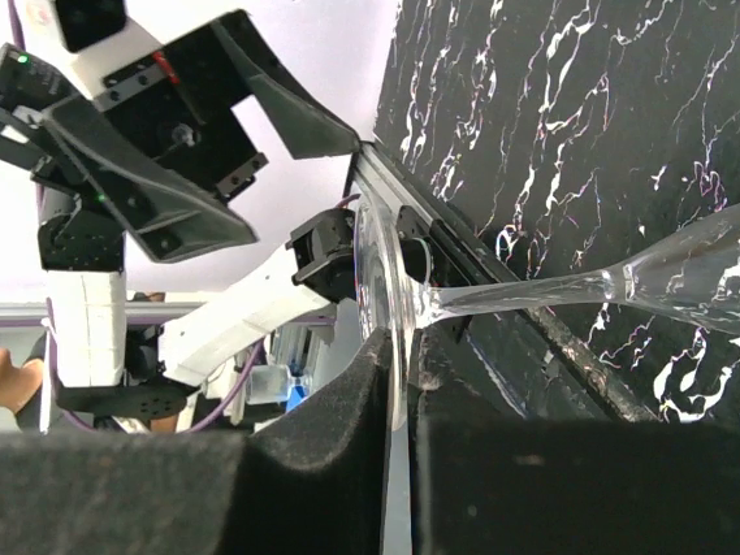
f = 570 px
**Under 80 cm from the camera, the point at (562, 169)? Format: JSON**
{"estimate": true}

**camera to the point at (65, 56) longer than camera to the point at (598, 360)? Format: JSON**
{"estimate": false}

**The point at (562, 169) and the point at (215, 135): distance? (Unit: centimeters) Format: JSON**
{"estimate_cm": 25.3}

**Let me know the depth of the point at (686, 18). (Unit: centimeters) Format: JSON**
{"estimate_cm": 31.9}

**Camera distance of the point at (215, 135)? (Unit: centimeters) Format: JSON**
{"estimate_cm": 37.6}

